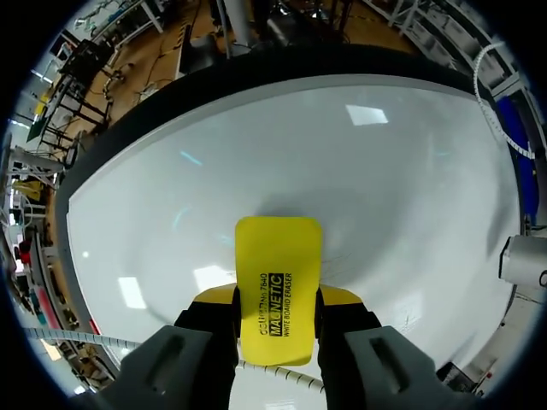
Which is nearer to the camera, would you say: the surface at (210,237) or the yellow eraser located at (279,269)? yellow eraser located at (279,269)
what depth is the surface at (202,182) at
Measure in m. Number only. 0.129
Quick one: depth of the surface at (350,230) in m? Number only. 0.122
